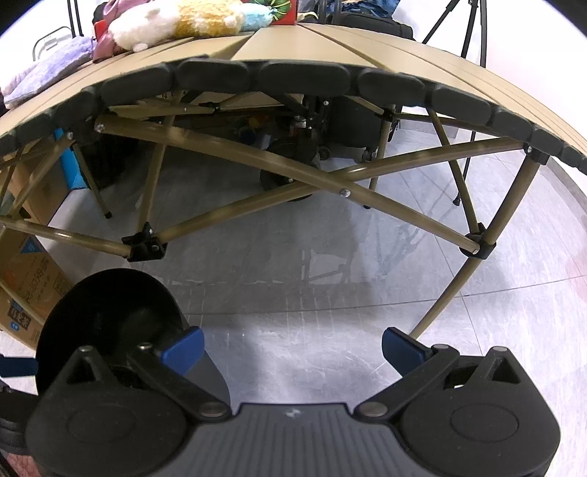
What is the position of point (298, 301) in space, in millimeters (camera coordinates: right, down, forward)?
(8, 77, 581)

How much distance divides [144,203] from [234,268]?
0.362m

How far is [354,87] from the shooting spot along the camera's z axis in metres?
0.077

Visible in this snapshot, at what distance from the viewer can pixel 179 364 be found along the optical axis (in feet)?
0.319

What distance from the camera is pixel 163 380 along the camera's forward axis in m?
0.066

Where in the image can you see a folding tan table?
(330, 44)

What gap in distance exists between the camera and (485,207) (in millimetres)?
831

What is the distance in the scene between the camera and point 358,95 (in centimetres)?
7.9

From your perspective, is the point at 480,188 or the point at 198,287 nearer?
the point at 198,287

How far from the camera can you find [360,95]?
7.8 cm

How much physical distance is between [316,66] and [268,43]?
7.0 centimetres

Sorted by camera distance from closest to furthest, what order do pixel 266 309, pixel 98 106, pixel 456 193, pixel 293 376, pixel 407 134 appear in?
pixel 98 106
pixel 293 376
pixel 266 309
pixel 456 193
pixel 407 134

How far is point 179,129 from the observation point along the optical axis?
0.159m

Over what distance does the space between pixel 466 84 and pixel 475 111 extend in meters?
0.038

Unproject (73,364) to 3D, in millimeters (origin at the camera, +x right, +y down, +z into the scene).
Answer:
(-74, 33, 64)

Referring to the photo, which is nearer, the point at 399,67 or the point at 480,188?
the point at 399,67

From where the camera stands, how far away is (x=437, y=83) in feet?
0.237

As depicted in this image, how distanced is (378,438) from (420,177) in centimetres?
104.0
